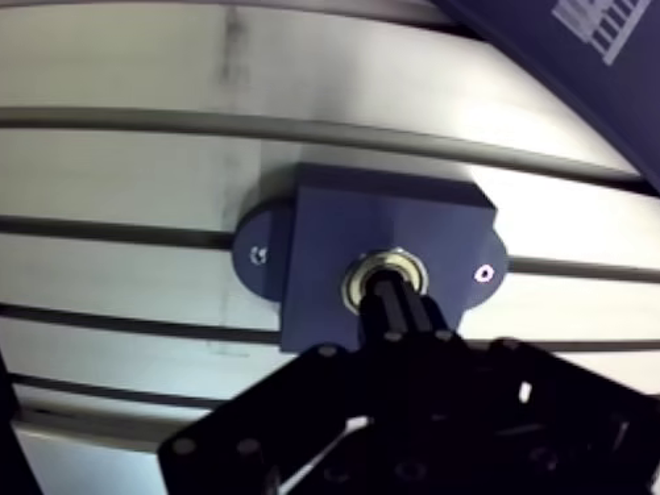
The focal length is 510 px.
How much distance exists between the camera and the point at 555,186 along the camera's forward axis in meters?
0.207

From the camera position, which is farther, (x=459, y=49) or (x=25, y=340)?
(x=25, y=340)

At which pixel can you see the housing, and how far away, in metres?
(330, 250), 0.185 metres

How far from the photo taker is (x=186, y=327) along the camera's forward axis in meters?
0.233

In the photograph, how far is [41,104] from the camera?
0.168 metres

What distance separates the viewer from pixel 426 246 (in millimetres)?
189

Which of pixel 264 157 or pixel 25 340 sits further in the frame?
pixel 25 340

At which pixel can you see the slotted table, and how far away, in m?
(92, 171), 0.185 m

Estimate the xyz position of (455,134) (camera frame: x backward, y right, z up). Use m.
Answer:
(-0.191, 0.049, 0.044)

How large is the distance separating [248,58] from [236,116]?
2.5cm

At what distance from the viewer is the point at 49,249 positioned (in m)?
0.201

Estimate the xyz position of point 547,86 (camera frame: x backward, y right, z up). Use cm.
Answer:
(-16.2, 7.8, 5.7)

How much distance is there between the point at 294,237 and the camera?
0.181 meters

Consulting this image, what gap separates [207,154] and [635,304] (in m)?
0.239

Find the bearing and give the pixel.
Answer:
(385, 279)

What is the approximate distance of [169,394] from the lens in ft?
0.834

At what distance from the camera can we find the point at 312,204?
0.175m

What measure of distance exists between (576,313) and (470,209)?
0.113m

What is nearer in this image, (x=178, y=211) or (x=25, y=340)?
(x=178, y=211)

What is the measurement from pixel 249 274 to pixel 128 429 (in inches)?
5.32
